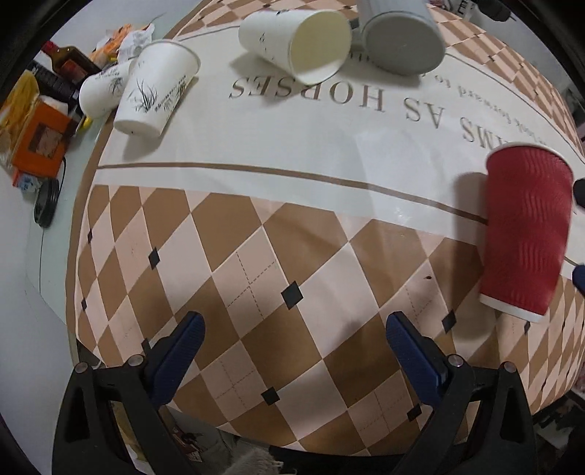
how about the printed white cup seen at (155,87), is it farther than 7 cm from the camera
yes
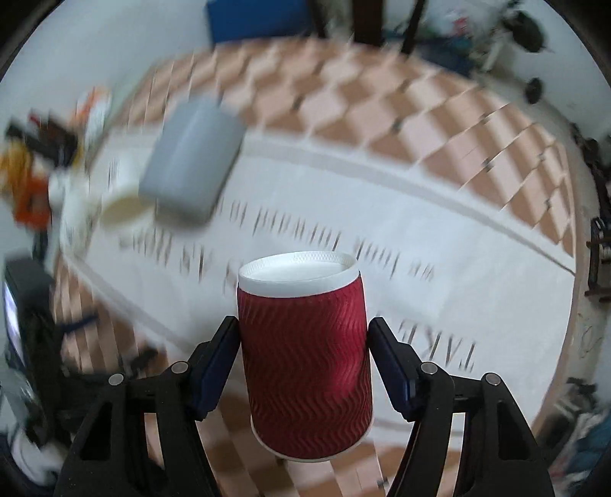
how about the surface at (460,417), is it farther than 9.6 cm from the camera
yes
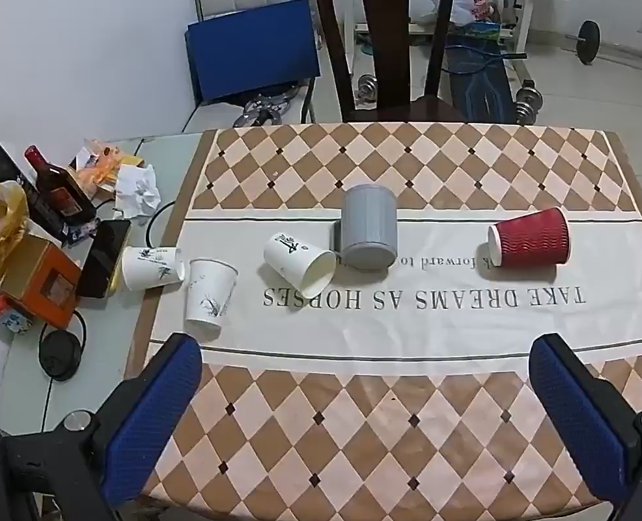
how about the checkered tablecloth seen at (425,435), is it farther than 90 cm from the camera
no
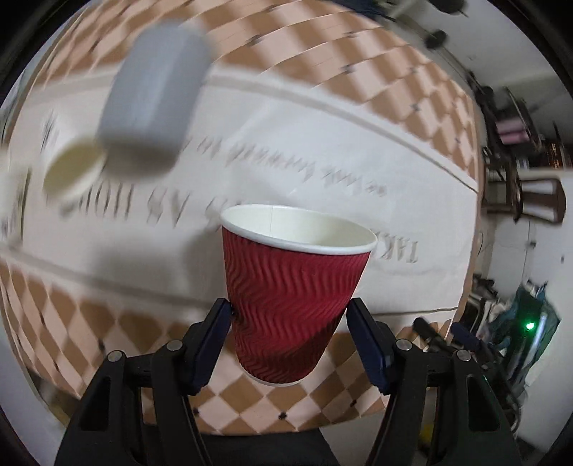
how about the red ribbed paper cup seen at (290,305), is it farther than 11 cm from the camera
no
